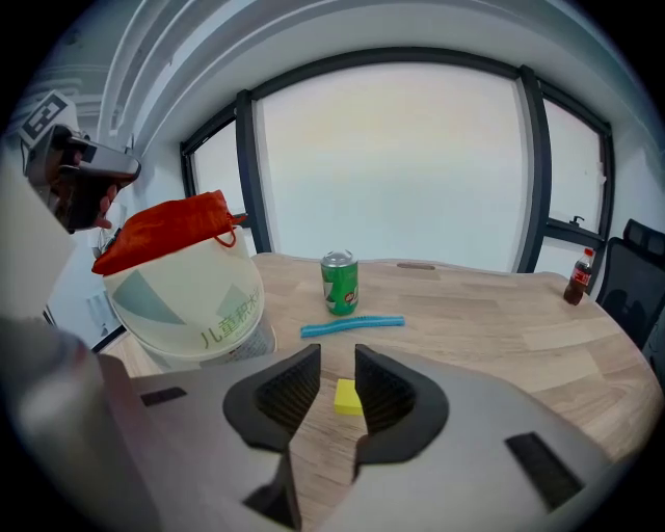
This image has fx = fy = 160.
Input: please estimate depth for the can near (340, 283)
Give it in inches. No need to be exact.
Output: 10in
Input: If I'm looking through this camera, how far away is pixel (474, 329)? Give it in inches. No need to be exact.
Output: 8in
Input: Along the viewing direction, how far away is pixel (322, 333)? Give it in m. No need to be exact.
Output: 0.26m
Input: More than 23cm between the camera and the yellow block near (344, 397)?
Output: No
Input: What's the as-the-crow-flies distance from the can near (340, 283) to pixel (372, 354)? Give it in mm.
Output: 172mm
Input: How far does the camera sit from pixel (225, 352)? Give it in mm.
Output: 129mm
